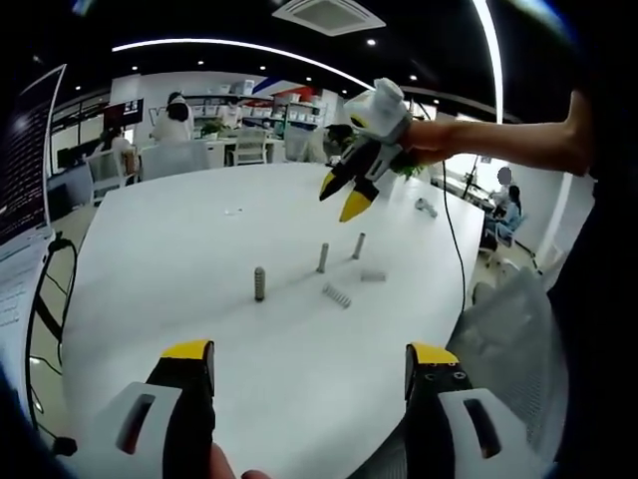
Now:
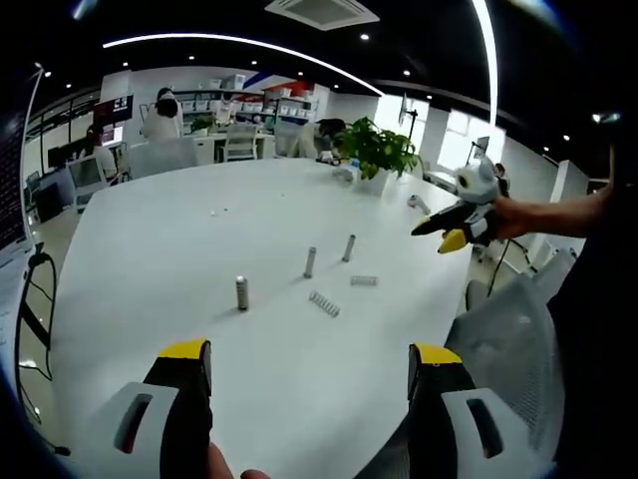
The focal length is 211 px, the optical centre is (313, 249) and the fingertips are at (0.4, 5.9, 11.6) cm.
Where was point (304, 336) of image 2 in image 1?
[317, 326]
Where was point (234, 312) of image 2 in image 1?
[250, 302]
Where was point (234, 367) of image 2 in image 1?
[248, 354]
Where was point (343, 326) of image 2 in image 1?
[352, 320]
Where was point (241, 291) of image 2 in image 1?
[259, 282]
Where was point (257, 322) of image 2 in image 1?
[271, 313]
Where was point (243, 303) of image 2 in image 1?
[260, 294]
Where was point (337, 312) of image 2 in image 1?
[348, 304]
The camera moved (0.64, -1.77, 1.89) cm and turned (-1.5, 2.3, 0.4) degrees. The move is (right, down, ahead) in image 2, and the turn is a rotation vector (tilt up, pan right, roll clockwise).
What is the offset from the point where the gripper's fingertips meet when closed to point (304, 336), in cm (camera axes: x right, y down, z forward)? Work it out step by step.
Same point in image 1: (317, 326)
Lens distortion: too large to triangulate
Depth ≈ 26.7 cm
Right of the camera ≈ -1.2 cm
Down from the camera ≈ 11.8 cm
From the fingertips = (right, down, depth) - fingertips = (-1.2, 11.8, 26.7) - (0.4, 5.9, 11.6) = (-1.6, 5.9, 15.1) cm
Between the fingers? no
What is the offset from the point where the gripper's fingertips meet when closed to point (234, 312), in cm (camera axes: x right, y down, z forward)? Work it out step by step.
Same point in image 1: (250, 302)
Lens distortion: too large to triangulate
Depth ≈ 27.8 cm
Right of the camera ≈ -11.3 cm
Down from the camera ≈ 9.1 cm
From the fingertips = (right, down, depth) - fingertips = (-11.3, 9.1, 27.8) - (0.4, 5.9, 11.6) = (-11.7, 3.2, 16.2) cm
Between the fingers? no
